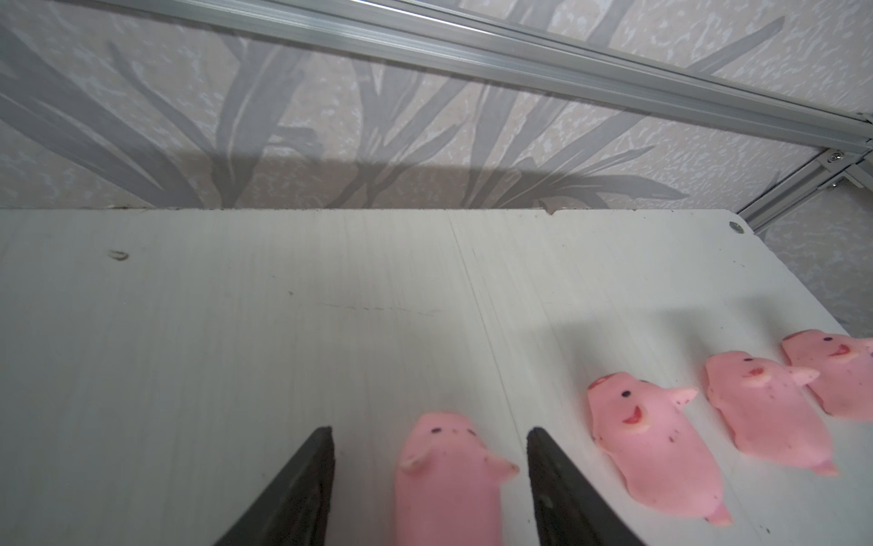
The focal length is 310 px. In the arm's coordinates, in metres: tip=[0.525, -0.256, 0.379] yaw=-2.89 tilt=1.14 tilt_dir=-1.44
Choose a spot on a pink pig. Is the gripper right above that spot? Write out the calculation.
Pink pig: at (444, 477)
Spot straight below the gripper: (434, 444)
Gap right in the image: about 0.000 m
Gap up in the image: about -0.009 m
Image right, in the arm's axes = (cos(yaw), sin(yaw)) = (cos(-2.89), sin(-2.89)) = (-0.969, -0.249)
Image up, in the arm's axes = (-sin(yaw), cos(yaw)) = (0.249, -0.969)
Move = gap right * image right + gap up * image up = 0.000 * (-0.969, -0.249) + (-0.009) * (0.249, -0.969) = (-0.002, 0.009) m
Goal = tip + move = (0.525, -0.256) + (-0.002, 0.009) = (0.523, -0.247) m
Length of the move = sqrt((-0.002)^2 + 0.009^2) = 0.009 m
Lined up (within 0.02 m)? 0.009 < 0.02, so yes
